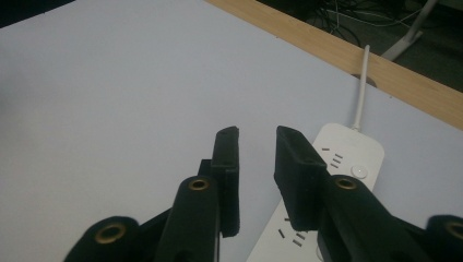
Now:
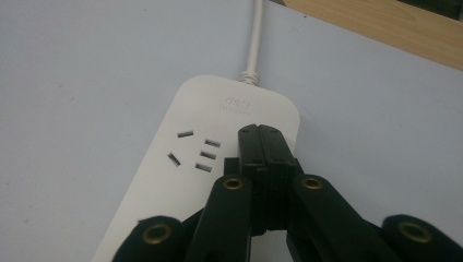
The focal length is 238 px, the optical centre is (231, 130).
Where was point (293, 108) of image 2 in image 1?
[381, 149]
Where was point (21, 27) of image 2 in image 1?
[225, 78]
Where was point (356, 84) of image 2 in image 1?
[421, 145]
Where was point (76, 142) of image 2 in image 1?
[256, 143]
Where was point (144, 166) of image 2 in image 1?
hidden
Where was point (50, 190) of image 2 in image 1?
[245, 163]
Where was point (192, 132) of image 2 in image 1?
[328, 149]
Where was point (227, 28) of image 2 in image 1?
[339, 97]
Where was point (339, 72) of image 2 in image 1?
[410, 136]
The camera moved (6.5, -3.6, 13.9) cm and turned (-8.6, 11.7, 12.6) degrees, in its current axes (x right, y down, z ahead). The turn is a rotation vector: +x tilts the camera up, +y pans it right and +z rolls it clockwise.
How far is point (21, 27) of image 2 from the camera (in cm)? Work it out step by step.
In image 1: (225, 78)
Lens distortion: small
With the camera's turn undone = (225, 78) rotated by (8.6, -11.7, -12.6) degrees = (158, 45)
Parallax in x = 158 - 21 = 137 px
Pixels from centre = 158 - 231 = -73 px
Depth = (focal length * move right - pixels from centre * move ahead) / parallax = (238 * 6.5 - (-73) * 13.9) / 137 = (1547 - (-1014.7)) / 137 = 2561.7 / 137 = 18.7 cm
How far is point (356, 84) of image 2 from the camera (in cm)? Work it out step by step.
In image 1: (421, 145)
Lens distortion: small
With the camera's turn undone = (421, 145) rotated by (8.6, -11.7, -12.6) degrees = (349, 77)
Parallax in x = 349 - 356 = -7 px, too small to triangulate
Estimated depth ~ 17.4 cm
